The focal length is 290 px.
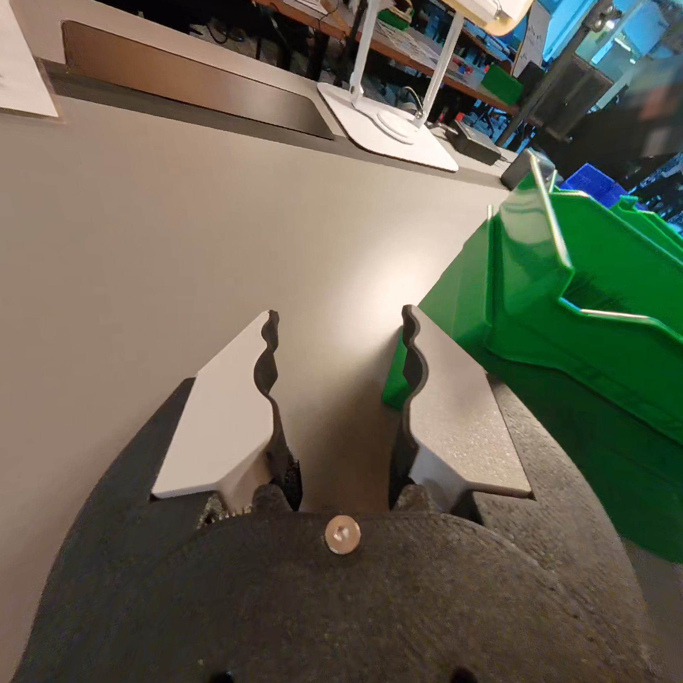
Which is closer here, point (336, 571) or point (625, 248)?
point (336, 571)

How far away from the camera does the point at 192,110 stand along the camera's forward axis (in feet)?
0.893

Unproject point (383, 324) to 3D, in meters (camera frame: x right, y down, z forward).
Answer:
(0.033, -0.013, 0.229)

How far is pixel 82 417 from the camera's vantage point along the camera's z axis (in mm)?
125

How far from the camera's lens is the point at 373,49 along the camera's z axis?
4.457 ft

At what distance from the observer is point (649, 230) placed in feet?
1.223

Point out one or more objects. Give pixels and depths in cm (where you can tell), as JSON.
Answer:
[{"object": "dark strip", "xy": [185, 85], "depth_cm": 28.8}, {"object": "bare table", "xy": [185, 240], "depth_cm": 19.3}, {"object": "green bin", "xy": [536, 295], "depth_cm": 9.0}, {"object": "blue bin", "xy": [591, 185]}]

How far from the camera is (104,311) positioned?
0.150 m

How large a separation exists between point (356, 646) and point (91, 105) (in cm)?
34.9

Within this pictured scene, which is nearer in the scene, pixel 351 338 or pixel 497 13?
pixel 351 338

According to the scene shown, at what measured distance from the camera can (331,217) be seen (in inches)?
10.81

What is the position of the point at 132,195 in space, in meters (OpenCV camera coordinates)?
(-0.142, -0.099, 0.194)

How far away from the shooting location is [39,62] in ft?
0.728

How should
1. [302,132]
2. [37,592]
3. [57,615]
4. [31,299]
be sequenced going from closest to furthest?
[57,615] < [37,592] < [31,299] < [302,132]

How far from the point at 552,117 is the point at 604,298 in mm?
2129

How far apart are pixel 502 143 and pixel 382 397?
0.827 m

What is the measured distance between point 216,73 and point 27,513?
0.430m

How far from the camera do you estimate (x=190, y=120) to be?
0.263 metres
